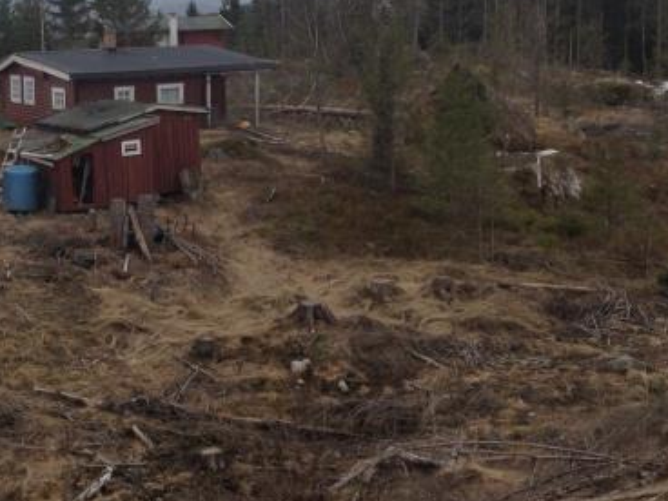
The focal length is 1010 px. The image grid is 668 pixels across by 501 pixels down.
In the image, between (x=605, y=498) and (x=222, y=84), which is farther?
(x=222, y=84)

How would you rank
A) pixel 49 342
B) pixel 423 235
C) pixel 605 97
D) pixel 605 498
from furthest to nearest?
pixel 605 97 → pixel 423 235 → pixel 49 342 → pixel 605 498

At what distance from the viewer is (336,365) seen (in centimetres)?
1155

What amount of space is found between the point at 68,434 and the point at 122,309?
3.93m

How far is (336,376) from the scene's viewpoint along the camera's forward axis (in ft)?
37.2

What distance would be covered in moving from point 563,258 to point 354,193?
13.4ft

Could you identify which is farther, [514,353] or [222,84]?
[222,84]

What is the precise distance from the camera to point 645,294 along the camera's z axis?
1526 centimetres

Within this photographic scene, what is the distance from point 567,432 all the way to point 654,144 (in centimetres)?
1708

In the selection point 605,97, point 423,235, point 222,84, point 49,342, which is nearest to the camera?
point 49,342

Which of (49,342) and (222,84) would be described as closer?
(49,342)

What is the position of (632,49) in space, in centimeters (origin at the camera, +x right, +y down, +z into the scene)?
(1426, -980, 5105)

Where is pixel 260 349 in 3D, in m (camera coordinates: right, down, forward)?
(-0.88, 1.16, 11.95)

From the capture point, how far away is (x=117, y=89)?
82.4ft

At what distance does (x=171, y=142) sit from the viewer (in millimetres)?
18879

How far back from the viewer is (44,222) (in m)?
16.8

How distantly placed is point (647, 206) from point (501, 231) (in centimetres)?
337

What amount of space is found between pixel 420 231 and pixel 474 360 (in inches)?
221

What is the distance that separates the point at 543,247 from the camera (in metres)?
17.2

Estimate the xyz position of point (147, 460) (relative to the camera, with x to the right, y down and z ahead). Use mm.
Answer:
(-1657, 1859, 8920)

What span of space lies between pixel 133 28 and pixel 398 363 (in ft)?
118

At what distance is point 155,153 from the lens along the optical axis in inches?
735

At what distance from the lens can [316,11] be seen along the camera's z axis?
31.4m
